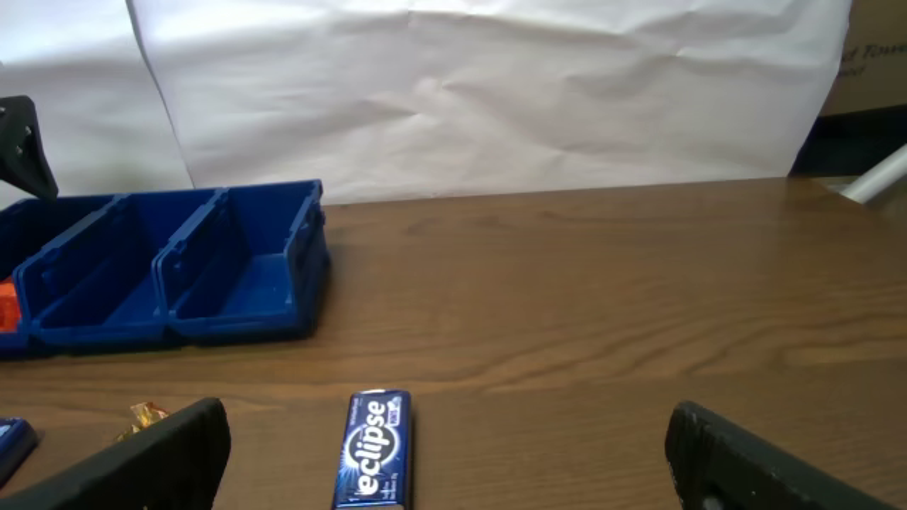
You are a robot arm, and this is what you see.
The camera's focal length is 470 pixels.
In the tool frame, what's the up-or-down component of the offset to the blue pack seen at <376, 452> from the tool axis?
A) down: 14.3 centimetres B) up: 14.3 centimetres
A) down: 14.3 centimetres
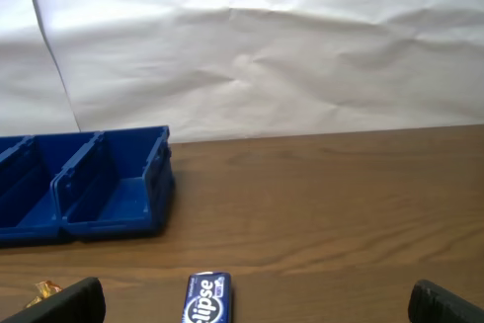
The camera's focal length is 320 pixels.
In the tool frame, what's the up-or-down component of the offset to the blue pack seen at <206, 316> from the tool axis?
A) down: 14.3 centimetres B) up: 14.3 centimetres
A) down: 14.3 centimetres
